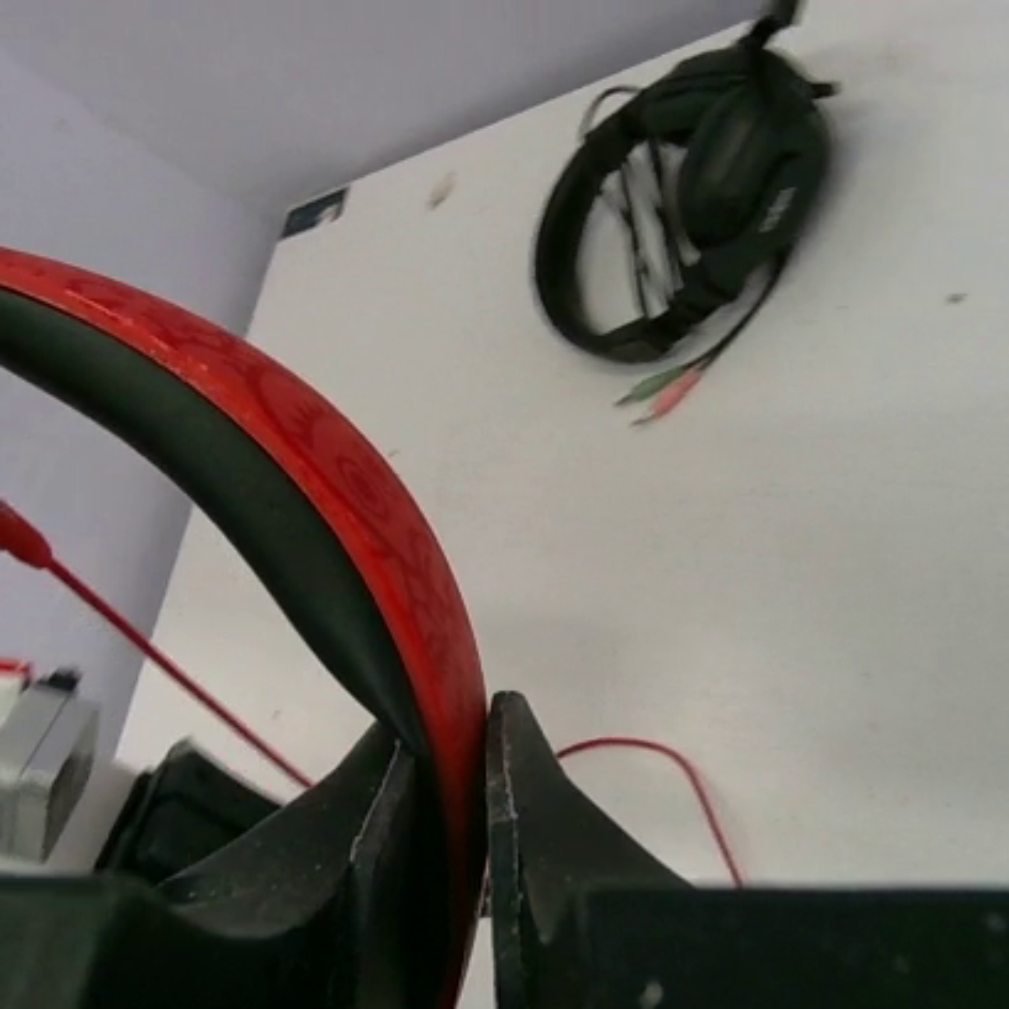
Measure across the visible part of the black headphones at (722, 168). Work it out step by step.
True size ≈ 20.0 cm
Edge pixels: (542, 307), (829, 86)
Apparent size = sqrt((829 - 542)^2 + (307 - 86)^2) = 362 px
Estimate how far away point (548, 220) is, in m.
0.612
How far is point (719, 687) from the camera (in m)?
0.475
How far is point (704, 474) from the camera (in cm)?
51.9
